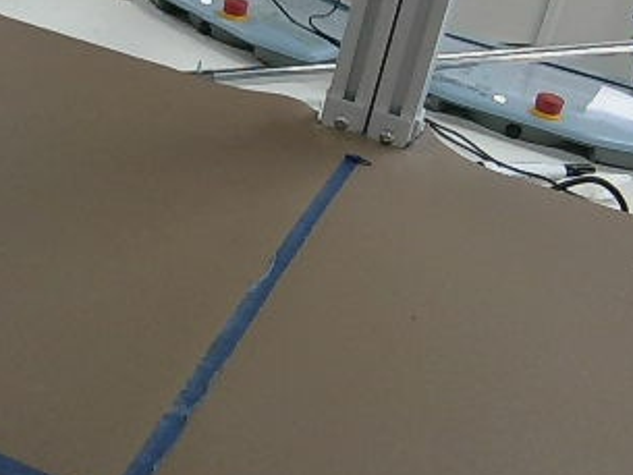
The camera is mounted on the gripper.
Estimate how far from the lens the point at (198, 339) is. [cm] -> 42.7 cm.
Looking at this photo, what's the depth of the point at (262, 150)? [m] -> 0.606 m.
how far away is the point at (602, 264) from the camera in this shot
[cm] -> 57.7 cm.
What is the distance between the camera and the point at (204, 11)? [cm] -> 107.5 cm.
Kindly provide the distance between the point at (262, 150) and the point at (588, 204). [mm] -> 222 mm.
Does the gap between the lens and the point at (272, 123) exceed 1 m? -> No.
